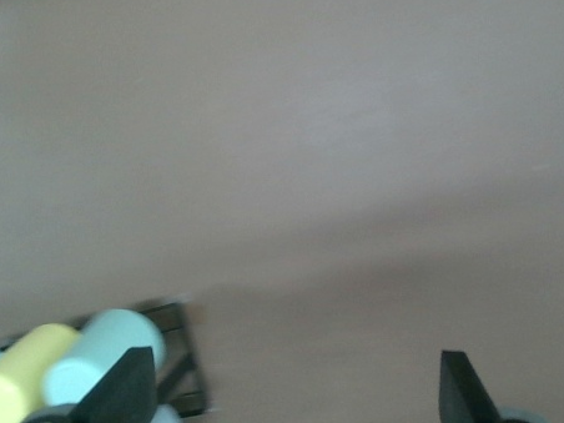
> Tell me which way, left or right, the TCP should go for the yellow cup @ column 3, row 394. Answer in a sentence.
To grasp the yellow cup @ column 3, row 394, the jaws have to slide left.
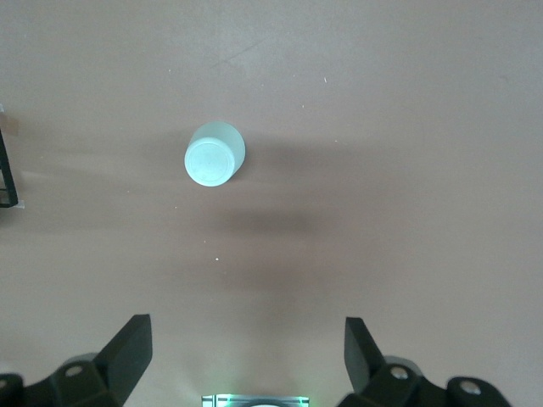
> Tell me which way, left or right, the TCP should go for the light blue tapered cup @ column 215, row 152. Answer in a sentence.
To grasp the light blue tapered cup @ column 215, row 152, the jaws have to slide left.
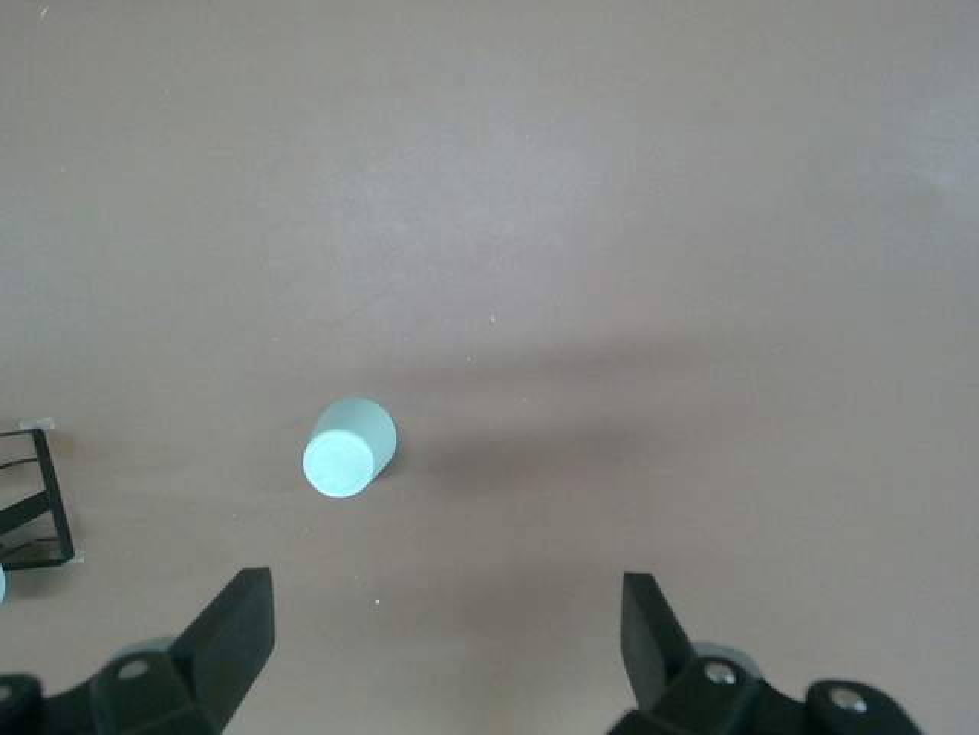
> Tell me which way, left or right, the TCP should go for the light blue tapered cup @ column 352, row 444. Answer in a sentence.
To grasp the light blue tapered cup @ column 352, row 444, the jaws have to slide left.
